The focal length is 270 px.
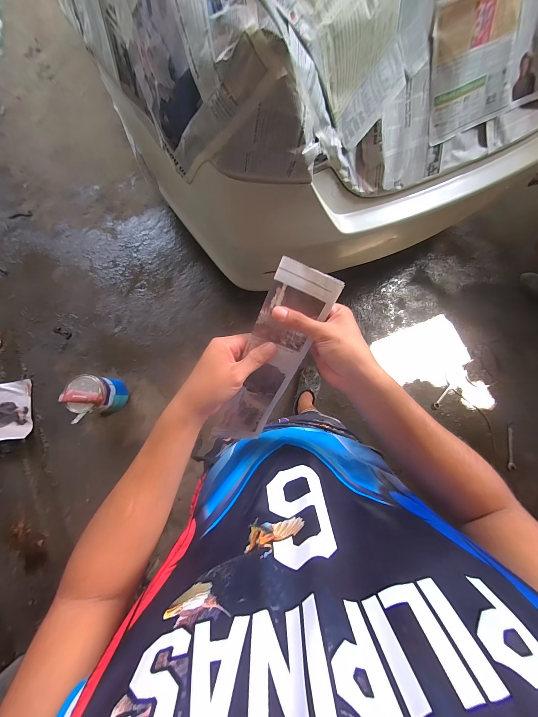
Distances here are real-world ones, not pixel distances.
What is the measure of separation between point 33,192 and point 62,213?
189 millimetres

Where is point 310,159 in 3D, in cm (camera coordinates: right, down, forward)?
(9.0, -43.4, 58.1)

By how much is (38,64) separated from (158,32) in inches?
69.52

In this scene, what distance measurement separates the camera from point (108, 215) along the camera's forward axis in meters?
1.400

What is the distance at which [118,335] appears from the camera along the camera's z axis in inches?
51.69

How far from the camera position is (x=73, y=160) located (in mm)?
1432

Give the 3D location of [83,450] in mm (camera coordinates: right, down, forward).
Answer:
(-878, 434, 1260)

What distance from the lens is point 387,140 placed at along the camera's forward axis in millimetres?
696

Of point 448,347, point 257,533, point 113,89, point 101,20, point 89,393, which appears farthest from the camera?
point 448,347

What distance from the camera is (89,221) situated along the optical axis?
1390mm

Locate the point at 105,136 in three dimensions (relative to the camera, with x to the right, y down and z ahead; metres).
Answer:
(-0.919, -1.254, 1.502)

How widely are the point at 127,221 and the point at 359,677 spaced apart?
1.744m

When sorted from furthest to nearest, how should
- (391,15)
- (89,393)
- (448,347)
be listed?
(448,347), (89,393), (391,15)

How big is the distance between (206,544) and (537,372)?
76.07 inches

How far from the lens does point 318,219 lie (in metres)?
0.741

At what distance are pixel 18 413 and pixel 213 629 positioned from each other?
5.050ft

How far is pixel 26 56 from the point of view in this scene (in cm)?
145.8

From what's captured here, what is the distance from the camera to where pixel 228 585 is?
0.212m

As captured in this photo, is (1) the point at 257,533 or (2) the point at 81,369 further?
(2) the point at 81,369

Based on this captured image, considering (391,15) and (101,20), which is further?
(101,20)

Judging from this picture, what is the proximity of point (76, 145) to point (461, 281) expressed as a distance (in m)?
2.248

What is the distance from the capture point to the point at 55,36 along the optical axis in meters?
1.467

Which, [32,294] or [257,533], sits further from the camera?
[32,294]
